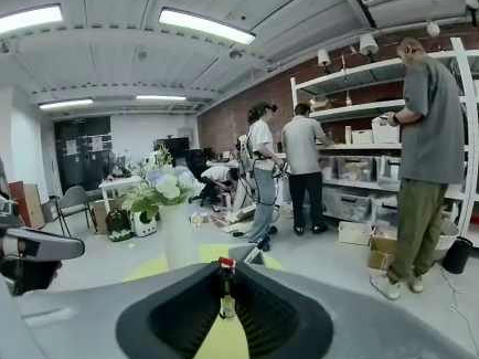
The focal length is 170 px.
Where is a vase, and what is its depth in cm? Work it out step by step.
Position in the image: (180, 247)
Endpoints: (162, 238), (193, 232)
Size in pixels = √((193 − 162)² + (238 − 232)²) = 32 px
Actual size ≈ 7.3 cm
Distance from the camera = focal length × actual size ÷ size in pixels = 170 × 7.3 ÷ 32 = 38.8 cm
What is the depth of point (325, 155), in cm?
204.5
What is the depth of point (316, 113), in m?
1.807
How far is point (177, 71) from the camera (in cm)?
300.6
